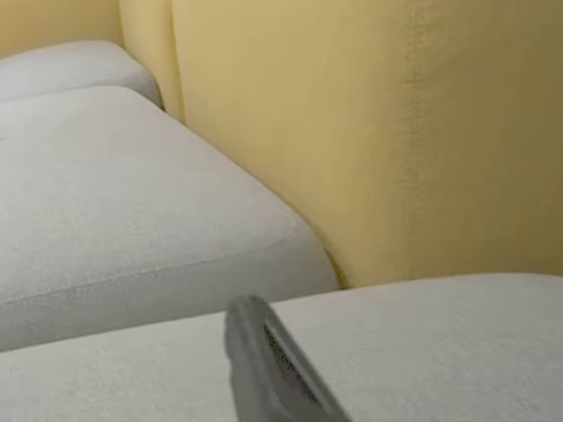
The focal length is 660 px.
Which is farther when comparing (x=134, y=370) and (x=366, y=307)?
(x=366, y=307)

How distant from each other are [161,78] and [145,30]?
0.780 ft

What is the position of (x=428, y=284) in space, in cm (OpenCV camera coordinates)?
(9.8, 5.3, 50.5)

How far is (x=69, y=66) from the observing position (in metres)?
2.028

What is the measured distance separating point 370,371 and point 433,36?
304 mm

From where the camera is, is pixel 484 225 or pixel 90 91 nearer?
pixel 484 225

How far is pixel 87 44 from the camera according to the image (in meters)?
2.526

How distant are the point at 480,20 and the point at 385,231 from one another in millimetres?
189

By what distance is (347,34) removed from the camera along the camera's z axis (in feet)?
2.132

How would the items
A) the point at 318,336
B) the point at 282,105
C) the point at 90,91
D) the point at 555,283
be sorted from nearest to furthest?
the point at 318,336
the point at 555,283
the point at 282,105
the point at 90,91

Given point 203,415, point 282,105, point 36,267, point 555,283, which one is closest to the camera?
point 203,415

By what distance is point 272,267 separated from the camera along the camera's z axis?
67.9 cm

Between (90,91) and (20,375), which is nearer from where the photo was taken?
(20,375)

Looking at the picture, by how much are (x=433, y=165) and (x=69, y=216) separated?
359mm

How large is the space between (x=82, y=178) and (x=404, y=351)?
52.0cm

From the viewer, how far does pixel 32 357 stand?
0.414 metres

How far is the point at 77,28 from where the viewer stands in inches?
105.49

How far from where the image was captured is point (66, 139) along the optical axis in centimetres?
101.4

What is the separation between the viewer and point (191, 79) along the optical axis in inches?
57.81

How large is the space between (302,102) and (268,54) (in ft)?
0.425

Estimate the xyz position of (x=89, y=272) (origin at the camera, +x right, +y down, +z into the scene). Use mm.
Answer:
(-179, 58, 614)

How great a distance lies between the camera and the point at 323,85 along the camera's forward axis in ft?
2.348

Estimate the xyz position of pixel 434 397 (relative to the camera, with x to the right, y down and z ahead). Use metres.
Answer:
(0.076, 0.096, 0.366)
